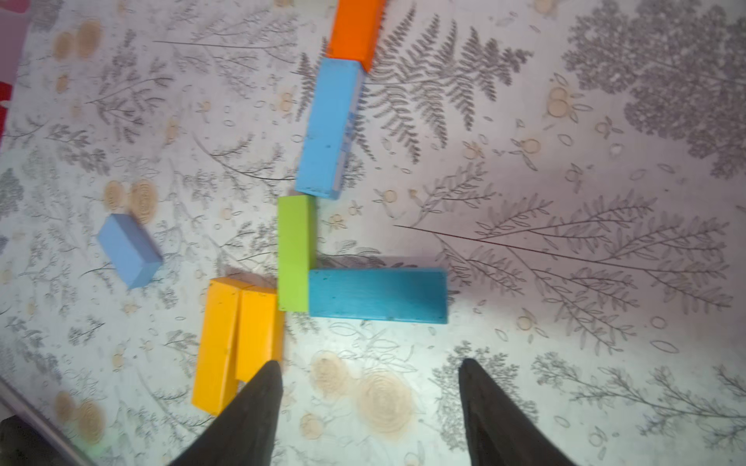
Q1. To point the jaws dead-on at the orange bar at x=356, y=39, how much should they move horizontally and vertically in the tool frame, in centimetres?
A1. Go 1.0 centimetres left and 11.5 centimetres up.

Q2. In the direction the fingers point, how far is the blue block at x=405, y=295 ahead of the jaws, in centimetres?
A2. Something like 6.2 centimetres.

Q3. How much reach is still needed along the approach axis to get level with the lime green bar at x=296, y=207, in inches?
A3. Something like 4.2 inches.

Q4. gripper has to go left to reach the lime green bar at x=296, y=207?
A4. Yep.

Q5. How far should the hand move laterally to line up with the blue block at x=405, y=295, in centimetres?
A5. Approximately 2.1 centimetres right.

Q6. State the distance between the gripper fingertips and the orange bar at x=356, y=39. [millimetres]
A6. 185 millimetres away.

